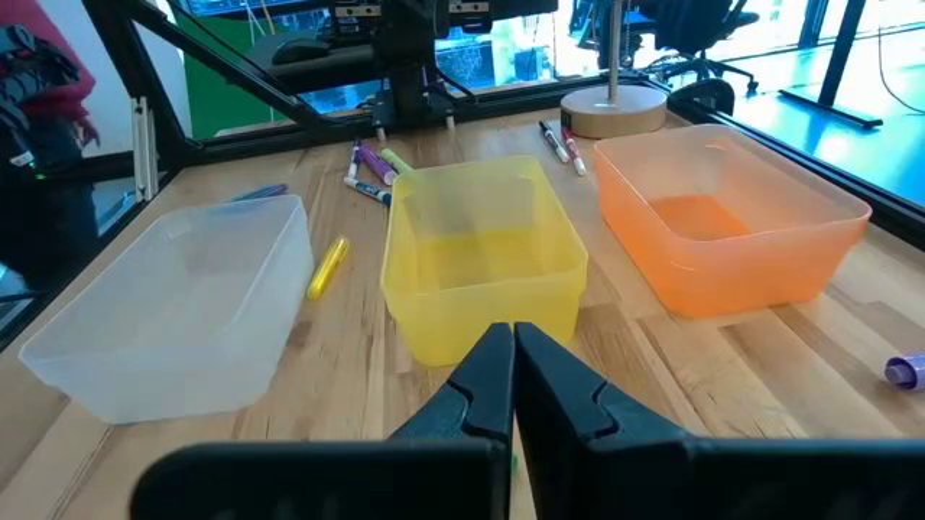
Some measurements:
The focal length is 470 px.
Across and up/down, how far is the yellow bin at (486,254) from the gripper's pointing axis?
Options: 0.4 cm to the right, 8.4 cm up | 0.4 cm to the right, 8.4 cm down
0.4 cm to the right, 8.4 cm down
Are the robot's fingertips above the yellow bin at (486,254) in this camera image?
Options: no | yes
no
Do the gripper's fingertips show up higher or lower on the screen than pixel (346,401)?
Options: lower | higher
higher
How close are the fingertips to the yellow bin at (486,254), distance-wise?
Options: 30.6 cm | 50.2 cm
30.6 cm
